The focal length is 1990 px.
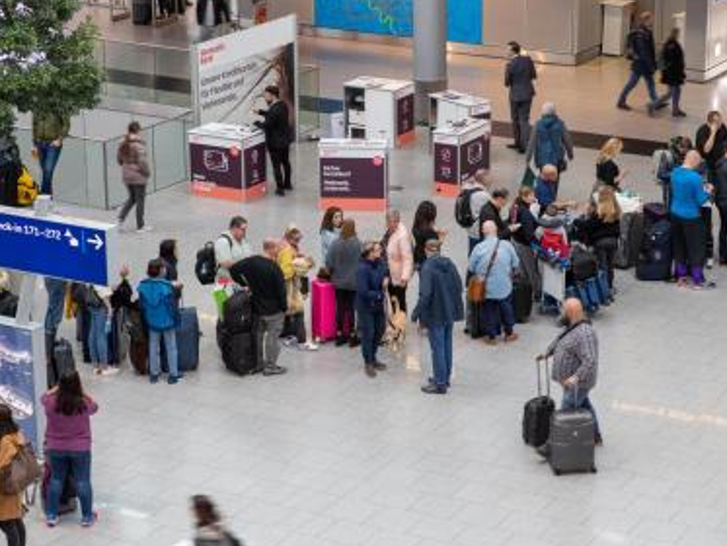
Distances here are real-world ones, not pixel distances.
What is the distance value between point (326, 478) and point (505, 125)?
12.5 meters

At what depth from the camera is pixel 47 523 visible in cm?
1576

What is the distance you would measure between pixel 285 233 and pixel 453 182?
13.7ft

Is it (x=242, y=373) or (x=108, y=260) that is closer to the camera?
(x=108, y=260)

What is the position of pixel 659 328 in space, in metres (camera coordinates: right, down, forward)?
(2.95, 0.55, 19.85)

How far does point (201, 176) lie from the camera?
24590 millimetres

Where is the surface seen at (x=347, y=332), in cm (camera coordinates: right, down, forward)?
(-15, 58, 1941)

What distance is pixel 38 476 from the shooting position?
1472 centimetres

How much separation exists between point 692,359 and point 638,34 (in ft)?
33.1

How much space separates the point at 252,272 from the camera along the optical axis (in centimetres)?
1832

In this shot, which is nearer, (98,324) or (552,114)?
(98,324)

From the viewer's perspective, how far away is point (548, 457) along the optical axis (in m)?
16.6

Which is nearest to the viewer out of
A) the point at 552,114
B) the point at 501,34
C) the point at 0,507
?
the point at 0,507

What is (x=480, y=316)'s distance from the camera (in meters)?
19.4

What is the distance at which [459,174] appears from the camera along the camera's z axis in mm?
24405

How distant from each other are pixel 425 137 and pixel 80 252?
41.7 feet

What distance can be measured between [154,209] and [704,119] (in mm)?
8552

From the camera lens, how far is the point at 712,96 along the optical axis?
97.3ft

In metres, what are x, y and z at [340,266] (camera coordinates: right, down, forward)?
(-0.22, -0.06, 18.99)

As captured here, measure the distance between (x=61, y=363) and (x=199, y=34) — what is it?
17334 millimetres

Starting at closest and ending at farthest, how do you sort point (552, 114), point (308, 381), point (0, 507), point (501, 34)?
point (0, 507) < point (308, 381) < point (552, 114) < point (501, 34)

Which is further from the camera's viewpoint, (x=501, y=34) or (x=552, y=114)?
(x=501, y=34)

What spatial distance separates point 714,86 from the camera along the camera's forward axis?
30298 mm
